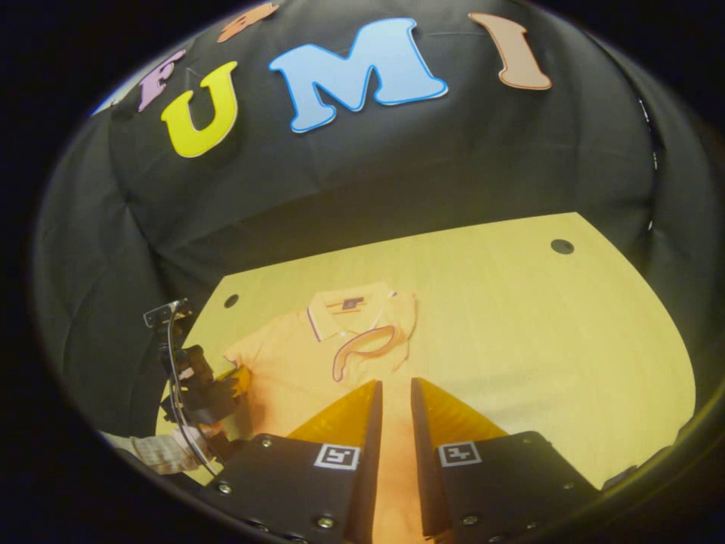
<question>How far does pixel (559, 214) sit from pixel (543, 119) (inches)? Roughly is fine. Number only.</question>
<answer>12</answer>
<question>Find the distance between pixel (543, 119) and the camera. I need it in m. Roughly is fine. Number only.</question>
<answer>0.33</answer>
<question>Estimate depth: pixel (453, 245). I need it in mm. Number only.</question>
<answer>510</answer>
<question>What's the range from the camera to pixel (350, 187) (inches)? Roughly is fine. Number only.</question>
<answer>21</answer>
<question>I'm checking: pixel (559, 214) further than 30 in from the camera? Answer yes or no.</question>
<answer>No.</answer>
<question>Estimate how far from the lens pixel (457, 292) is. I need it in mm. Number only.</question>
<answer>393</answer>
